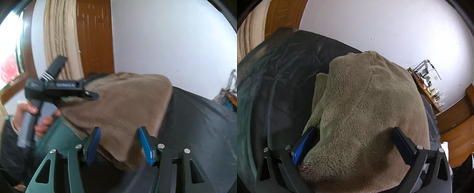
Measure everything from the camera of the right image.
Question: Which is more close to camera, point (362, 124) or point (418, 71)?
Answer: point (362, 124)

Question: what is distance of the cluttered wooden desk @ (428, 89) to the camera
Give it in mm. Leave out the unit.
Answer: 1359

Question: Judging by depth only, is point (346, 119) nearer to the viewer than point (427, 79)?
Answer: yep

